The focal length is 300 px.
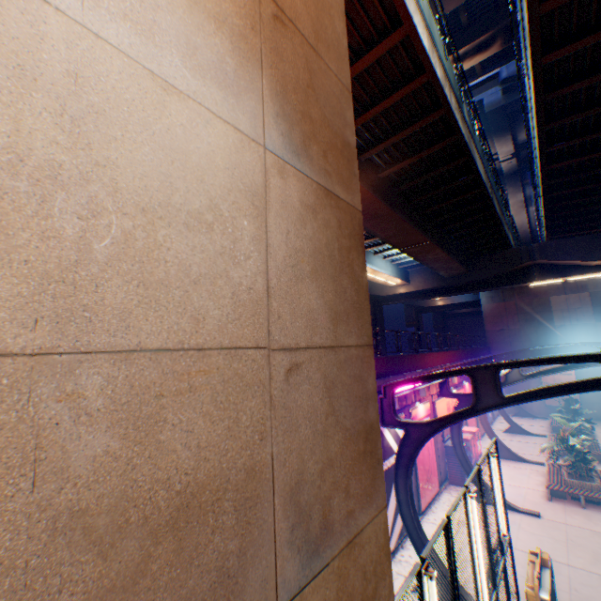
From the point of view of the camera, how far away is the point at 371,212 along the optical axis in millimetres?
14297

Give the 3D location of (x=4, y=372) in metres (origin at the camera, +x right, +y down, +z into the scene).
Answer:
(-1.01, 0.25, 1.03)

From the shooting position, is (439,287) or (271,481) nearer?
(271,481)

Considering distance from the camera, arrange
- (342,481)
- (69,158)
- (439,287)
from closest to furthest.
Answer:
(69,158) → (342,481) → (439,287)

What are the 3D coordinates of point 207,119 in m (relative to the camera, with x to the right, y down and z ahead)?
(-0.58, -1.12, 1.87)

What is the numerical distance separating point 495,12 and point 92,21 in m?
31.0

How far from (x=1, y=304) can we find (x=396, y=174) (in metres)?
15.4

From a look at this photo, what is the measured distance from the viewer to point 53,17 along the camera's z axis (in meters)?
1.30

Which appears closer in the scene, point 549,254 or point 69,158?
point 69,158

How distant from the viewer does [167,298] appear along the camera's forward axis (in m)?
1.51

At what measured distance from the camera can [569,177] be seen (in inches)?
576

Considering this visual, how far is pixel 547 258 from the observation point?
77.8 feet

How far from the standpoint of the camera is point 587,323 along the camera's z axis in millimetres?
29297

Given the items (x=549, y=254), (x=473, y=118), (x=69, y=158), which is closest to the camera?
(x=69, y=158)

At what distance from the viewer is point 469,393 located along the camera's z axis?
15164mm

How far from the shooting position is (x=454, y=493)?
15.4m

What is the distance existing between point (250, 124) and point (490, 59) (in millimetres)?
33986

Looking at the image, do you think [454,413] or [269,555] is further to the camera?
[454,413]

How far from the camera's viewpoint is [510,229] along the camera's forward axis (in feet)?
86.4

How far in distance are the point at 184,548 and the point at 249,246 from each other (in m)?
1.64

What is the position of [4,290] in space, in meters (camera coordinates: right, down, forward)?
(-1.04, -0.03, 1.06)

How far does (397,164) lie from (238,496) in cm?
1395

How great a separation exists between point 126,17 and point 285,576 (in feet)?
10.7
